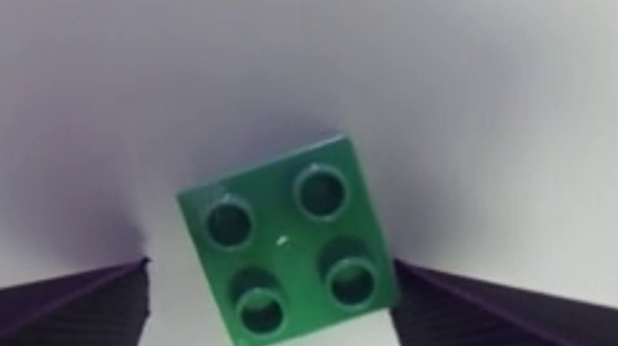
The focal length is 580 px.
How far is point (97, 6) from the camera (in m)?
0.12
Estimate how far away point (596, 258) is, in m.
0.11
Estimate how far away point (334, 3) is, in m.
0.12
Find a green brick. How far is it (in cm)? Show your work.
Position in the image: (286, 232)
Edge pixels: (261, 162), (317, 329)
Size in the image = sqrt((317 - 261)**2 + (329 - 162)**2) = 176 px
Actual size ~ 3.2 cm
Depth = focal length * actual size / size in the image = 580 * 3.2 / 176 = 10.5 cm
